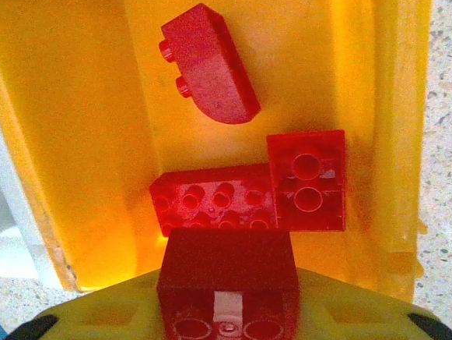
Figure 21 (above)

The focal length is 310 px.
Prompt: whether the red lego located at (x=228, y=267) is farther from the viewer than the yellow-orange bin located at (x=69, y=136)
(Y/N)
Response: N.

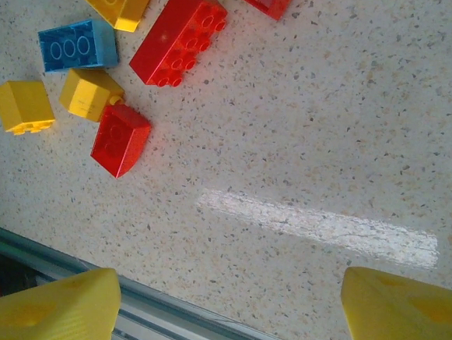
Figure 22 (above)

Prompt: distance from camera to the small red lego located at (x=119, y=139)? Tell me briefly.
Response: About 9 in.

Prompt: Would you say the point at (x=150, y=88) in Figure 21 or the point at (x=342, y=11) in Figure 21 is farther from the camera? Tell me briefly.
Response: The point at (x=150, y=88) in Figure 21 is the farther one.

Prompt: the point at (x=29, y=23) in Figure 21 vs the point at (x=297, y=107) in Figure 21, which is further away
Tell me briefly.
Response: The point at (x=297, y=107) in Figure 21 is farther.

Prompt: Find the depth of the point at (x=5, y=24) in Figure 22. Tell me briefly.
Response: Approximately 12 in.

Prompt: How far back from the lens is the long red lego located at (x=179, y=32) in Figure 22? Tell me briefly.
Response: The depth is 7 in.

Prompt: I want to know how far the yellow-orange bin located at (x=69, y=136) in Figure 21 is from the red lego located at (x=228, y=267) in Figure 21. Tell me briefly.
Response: Around 3 in.

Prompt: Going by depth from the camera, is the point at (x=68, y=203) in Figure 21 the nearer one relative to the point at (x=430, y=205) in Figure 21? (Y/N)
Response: Y.

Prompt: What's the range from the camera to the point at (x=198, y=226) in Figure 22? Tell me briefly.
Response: The point at (x=198, y=226) in Figure 22 sits about 10 in away.

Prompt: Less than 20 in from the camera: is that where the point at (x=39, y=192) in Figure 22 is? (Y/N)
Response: Y.

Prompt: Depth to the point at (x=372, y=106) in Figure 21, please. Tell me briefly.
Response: The camera is 3 in from the point at (x=372, y=106) in Figure 21.

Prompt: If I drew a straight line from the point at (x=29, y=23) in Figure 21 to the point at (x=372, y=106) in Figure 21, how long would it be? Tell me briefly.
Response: 4 in

